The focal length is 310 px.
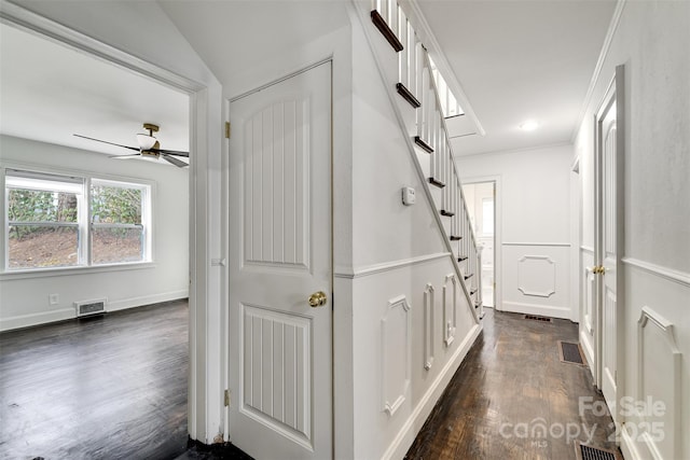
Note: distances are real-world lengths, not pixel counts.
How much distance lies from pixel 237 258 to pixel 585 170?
3.10 metres

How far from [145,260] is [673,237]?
5.98 meters

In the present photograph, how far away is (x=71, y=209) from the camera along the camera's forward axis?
4.25 metres

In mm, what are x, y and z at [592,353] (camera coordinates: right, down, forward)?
(2025, 1015, 2504)

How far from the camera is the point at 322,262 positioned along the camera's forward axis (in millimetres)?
1296

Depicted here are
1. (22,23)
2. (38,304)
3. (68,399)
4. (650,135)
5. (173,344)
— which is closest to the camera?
(22,23)

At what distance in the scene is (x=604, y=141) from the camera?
2104 mm

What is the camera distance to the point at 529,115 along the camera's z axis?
3.12 m

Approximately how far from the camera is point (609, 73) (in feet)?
6.26

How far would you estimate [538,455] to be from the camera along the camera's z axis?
5.16 ft

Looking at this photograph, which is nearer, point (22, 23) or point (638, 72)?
point (22, 23)

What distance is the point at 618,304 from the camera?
165 centimetres

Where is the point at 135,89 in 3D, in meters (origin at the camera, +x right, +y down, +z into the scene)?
(-1.75, -1.17, 2.55)

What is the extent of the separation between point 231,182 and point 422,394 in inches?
65.5

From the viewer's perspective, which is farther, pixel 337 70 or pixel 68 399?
pixel 68 399

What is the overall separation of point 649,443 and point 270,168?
2019mm

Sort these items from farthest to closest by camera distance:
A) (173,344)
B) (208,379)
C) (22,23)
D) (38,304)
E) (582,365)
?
(38,304), (173,344), (582,365), (208,379), (22,23)

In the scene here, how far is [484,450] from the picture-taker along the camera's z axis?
5.24 feet

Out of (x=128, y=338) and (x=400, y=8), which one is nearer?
(x=400, y=8)

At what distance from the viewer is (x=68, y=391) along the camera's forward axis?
7.42ft

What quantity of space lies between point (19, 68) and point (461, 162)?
4840 millimetres

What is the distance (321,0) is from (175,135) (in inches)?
130

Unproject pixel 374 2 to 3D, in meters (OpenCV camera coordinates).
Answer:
(0.13, -1.01, 1.35)
